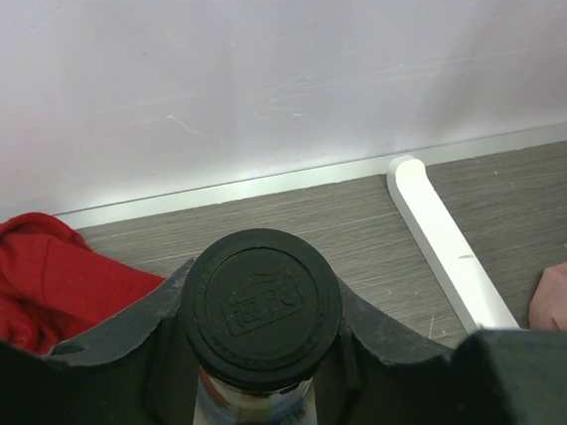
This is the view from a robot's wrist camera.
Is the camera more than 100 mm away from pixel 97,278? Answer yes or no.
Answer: Yes.
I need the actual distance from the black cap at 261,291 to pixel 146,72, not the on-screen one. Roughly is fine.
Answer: Approx. 217 mm.
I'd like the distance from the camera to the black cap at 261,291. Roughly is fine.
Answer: Approx. 94 mm.
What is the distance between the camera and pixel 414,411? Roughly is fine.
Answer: Approx. 51 mm.
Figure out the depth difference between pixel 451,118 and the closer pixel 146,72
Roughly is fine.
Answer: Approx. 130 mm.
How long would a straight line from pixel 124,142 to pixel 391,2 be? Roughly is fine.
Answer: Approx. 206 mm.
